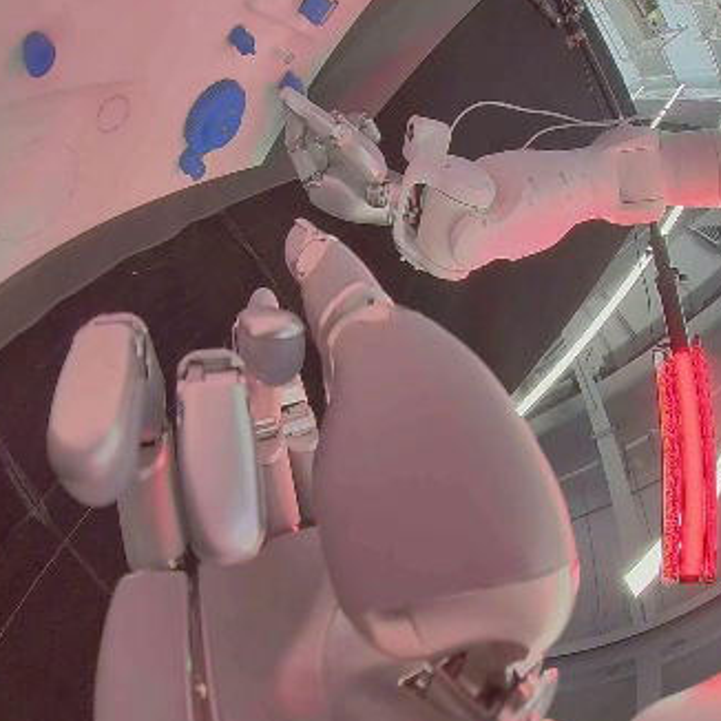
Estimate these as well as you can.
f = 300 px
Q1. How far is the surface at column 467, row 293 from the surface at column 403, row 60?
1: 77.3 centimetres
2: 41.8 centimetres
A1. 1

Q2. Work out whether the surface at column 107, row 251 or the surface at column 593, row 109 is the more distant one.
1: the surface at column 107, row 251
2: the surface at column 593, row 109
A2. 2

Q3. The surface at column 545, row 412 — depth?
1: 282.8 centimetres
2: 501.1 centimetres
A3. 1

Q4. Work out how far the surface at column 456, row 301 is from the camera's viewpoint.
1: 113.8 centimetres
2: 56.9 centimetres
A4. 1

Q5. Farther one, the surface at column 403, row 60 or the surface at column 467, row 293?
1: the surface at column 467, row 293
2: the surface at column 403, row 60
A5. 1

